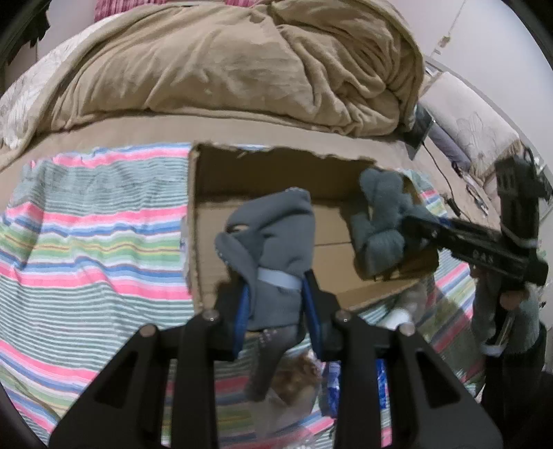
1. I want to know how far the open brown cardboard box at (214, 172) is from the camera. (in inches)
6.6 inches
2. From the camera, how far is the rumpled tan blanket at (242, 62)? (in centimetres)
30.0 centimetres
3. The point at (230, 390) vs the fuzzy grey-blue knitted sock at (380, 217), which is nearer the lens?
the point at (230, 390)
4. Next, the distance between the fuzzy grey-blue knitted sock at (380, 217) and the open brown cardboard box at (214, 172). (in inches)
6.7 inches
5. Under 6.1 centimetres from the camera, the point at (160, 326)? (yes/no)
no
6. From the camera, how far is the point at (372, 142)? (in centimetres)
51.6 centimetres
